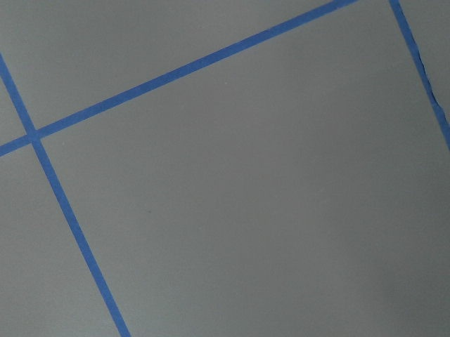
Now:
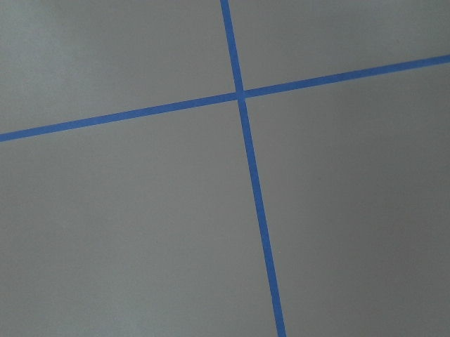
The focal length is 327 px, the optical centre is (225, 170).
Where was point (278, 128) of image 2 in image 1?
[87, 166]
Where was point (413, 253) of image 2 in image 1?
[272, 268]
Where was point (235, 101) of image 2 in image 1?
[29, 145]
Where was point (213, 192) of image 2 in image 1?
[33, 256]
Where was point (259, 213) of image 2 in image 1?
[92, 266]
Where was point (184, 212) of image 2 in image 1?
[7, 286]
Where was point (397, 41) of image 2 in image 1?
[200, 29]
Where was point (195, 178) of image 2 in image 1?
[9, 246]
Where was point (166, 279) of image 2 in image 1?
out of view
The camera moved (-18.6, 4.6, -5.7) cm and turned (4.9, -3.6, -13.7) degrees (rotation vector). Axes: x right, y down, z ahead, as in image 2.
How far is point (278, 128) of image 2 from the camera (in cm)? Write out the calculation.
Match in image 1: (87, 166)
Lens distortion: small
Corrected for the turn = (87, 166) rotated by (-4.9, 3.6, 13.7) degrees = (112, 164)
Parallax in x = 112 - 278 = -166 px
Pixels from centre = 112 - 225 = -113 px
Depth = (focal length × move right - pixels from centre × move ahead) / parallax = (327 × (-18.6) - (-113) × (-5.7)) / (-166) = (-6082.2 - 644.1) / (-166) = -6726.3 / (-166) = 40.5 cm
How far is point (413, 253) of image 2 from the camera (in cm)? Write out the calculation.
Match in image 1: (272, 268)
Lens distortion: small
Corrected for the turn = (272, 268) rotated by (-4.9, 3.6, 13.7) degrees = (266, 311)
Parallax in x = 266 - 413 = -147 px
Pixels from centre = 266 - 225 = 41 px
Depth = (focal length × move right - pixels from centre × move ahead) / parallax = (327 × (-18.6) - 41 × (-5.7)) / (-147) = (-6082.2 - (-233.7)) / (-147) = -5848.5 / (-147) = 39.8 cm
